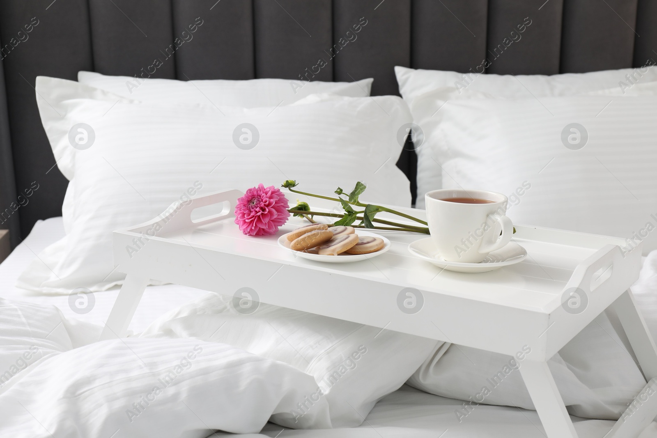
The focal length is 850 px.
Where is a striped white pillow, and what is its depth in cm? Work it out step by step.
Location: (200, 163)
Opposite edges: (68, 187), (410, 119)
Apparent span = sqrt((410 - 68)**2 + (187 - 119)**2) = 349 px
Physical span ~ 63.3 cm
Distance = focal length * physical span / apparent span = 850 * 63.3 / 349 = 154.2 cm
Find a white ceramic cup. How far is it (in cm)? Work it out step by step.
Location: (468, 224)
Opposite edges: (426, 216), (512, 232)
Apparent span = sqrt((512 - 426)**2 + (232 - 216)**2) = 87 px
Physical span ~ 10.9 cm
Distance = focal length * physical span / apparent span = 850 * 10.9 / 87 = 106.5 cm
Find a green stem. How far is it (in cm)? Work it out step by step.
Location: (360, 219)
Opposite edges: (288, 211), (428, 230)
Apparent span = sqrt((428 - 288)**2 + (230 - 211)**2) = 141 px
Physical span ~ 20.4 cm
Distance = focal length * physical span / apparent span = 850 * 20.4 / 141 = 123.0 cm
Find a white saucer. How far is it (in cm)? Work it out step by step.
Location: (483, 266)
Opposite edges: (409, 250), (523, 259)
Apparent span = sqrt((523 - 409)**2 + (259 - 250)**2) = 114 px
Physical span ~ 14.7 cm
Distance = focal length * physical span / apparent span = 850 * 14.7 / 114 = 109.6 cm
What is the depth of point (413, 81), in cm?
186.5
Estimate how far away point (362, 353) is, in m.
1.024
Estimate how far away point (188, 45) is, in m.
1.915
